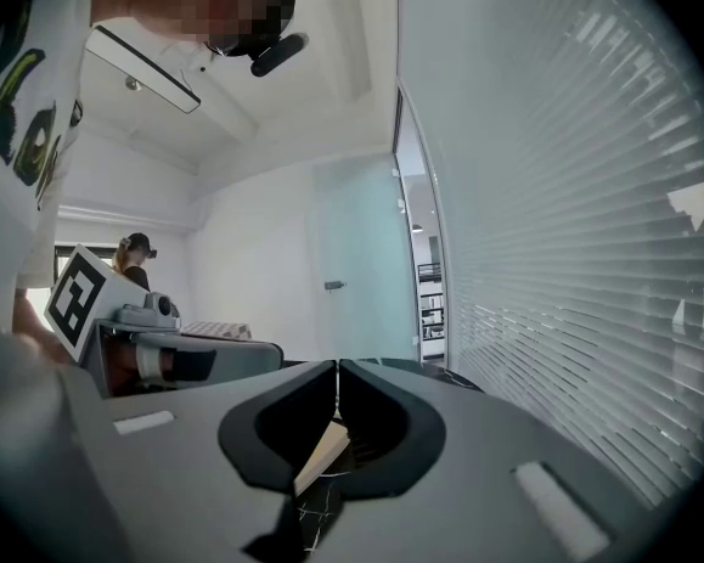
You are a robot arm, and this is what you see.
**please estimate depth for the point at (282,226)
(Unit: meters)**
1.94 meters.

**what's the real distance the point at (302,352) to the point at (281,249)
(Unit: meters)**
1.20 meters.

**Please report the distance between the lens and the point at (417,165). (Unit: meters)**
1.82 meters.

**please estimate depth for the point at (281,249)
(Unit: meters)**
1.96 meters.

